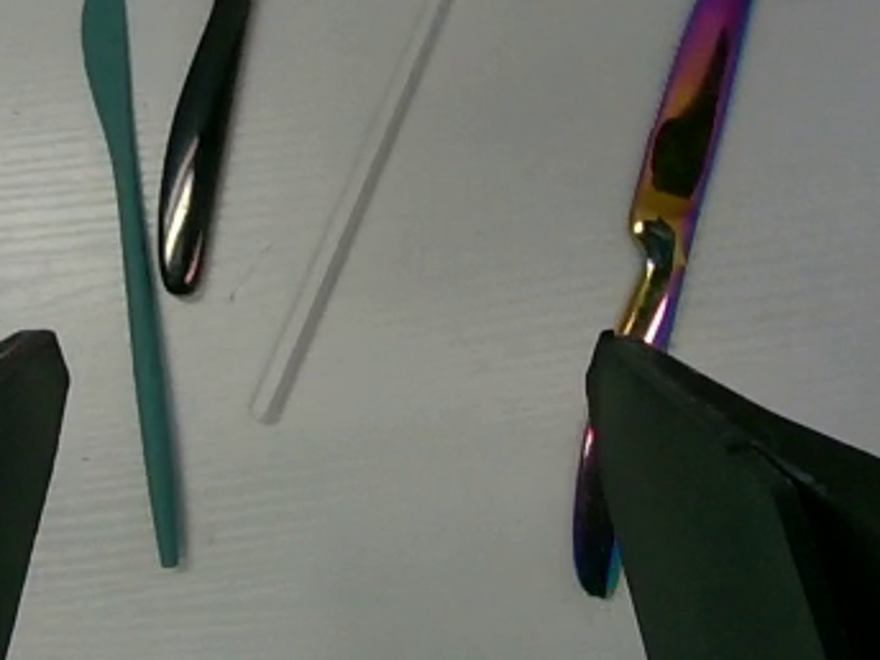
Name the horizontal side of the gripper, as seen in the picture, where the iridescent purple knife @ (x=689, y=124) is. right
Does the gripper undershoot the iridescent purple knife @ (x=689, y=124) with its fingertips when it advances 5.3cm in its pointing direction? True or false? true
